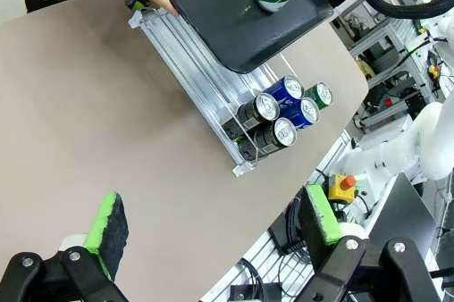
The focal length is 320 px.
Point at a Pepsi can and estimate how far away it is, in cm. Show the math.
Location: (302, 114)
Opposite edges: (295, 104), (308, 126)
Size in pixels = √((308 - 295)² + (126 - 104)²) = 26 px
Actual size ≈ 4.7 cm
Depth = focal length · actual size / size in pixels = 320 · 4.7 / 26 = 57.8 cm
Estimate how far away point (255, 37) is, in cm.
51.9
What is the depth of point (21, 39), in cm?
51.8
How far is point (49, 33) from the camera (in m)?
0.55
